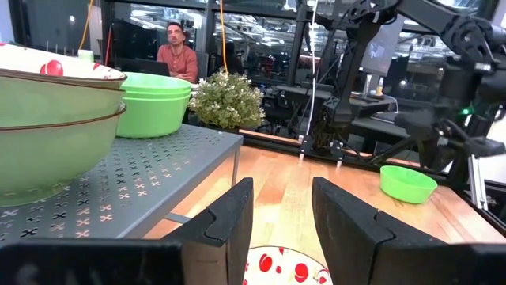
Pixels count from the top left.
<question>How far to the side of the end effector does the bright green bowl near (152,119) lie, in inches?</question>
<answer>left 4.9 in</answer>
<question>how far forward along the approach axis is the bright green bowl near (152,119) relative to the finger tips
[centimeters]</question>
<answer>18.0 cm</answer>
